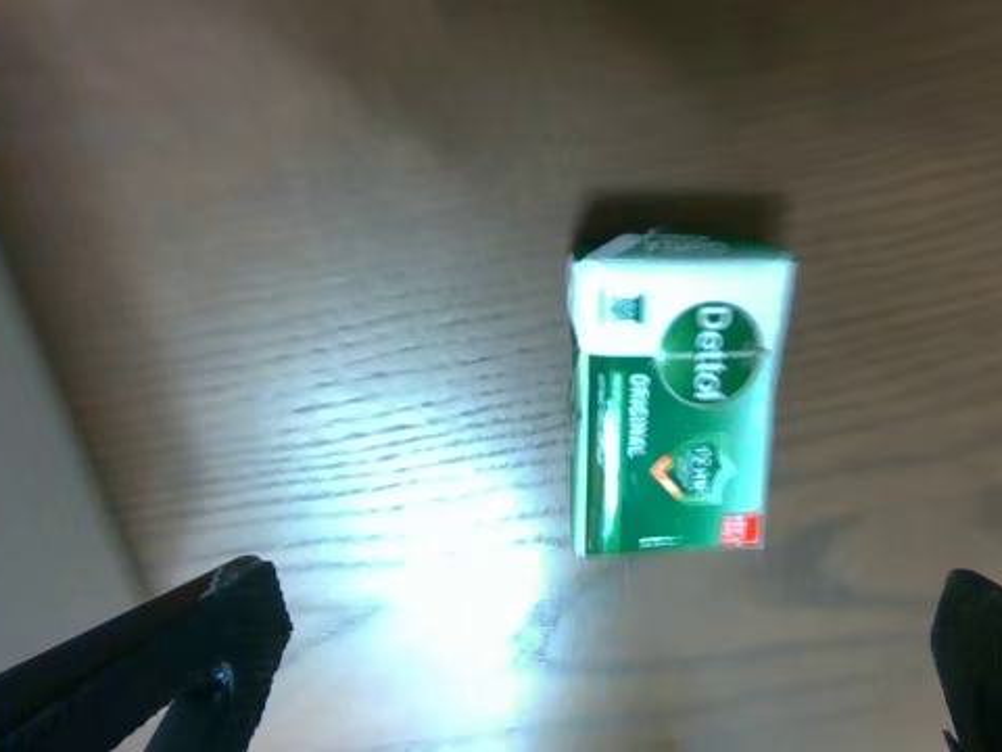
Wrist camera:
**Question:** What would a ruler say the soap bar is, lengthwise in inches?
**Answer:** 3

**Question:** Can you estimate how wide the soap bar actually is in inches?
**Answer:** 2

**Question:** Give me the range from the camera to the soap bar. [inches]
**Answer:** 7

